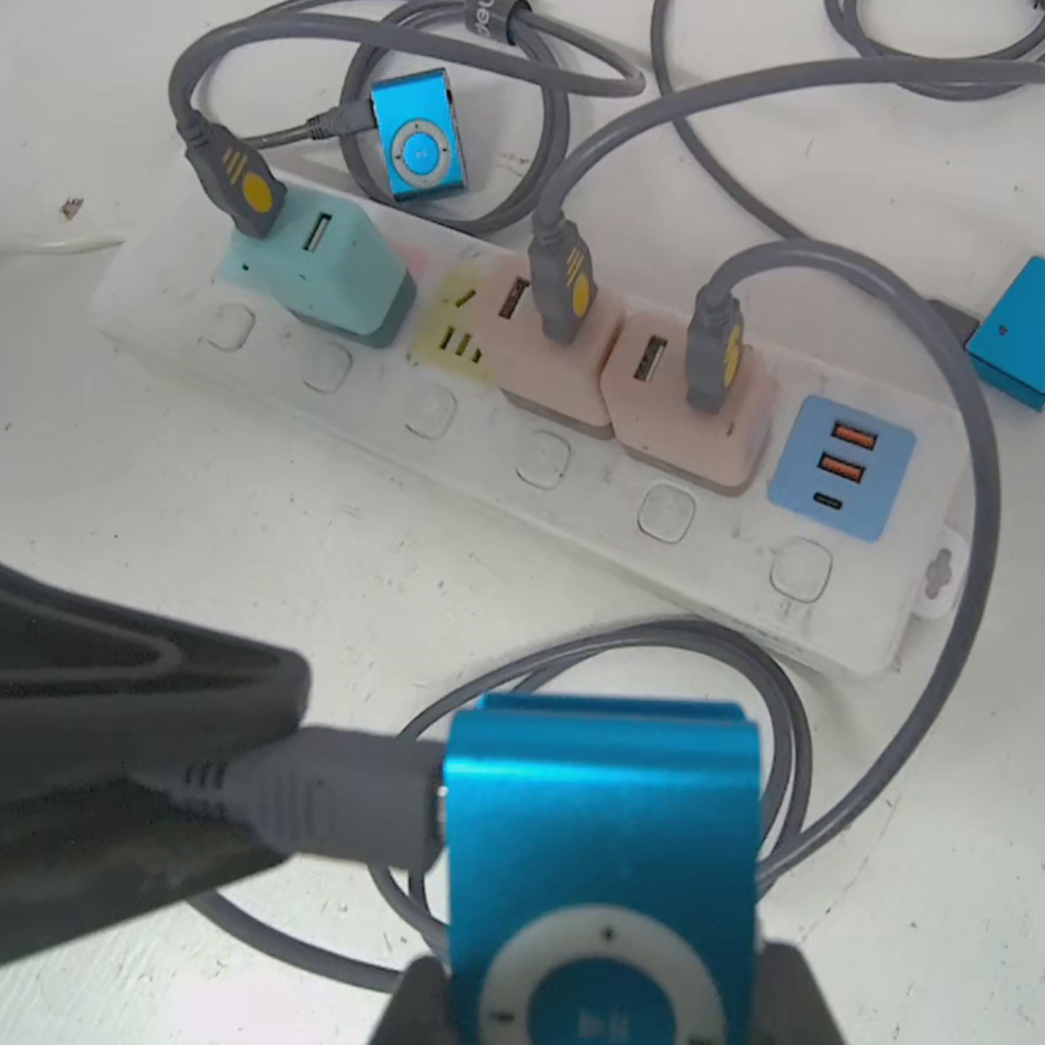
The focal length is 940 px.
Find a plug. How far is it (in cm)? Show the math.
Location: (351, 793)
Edge pixels: (139, 772), (442, 806)
Apparent span = sqrt((442 - 139)^2 + (806 - 772)^2) = 305 px
Actual span: about 3.2 cm
Depth = focal length * actual span / apparent span = 940 * 3.2 / 305 = 9.9 cm
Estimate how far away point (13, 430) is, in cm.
37.3
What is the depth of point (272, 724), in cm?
9.9
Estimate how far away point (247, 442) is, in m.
0.350
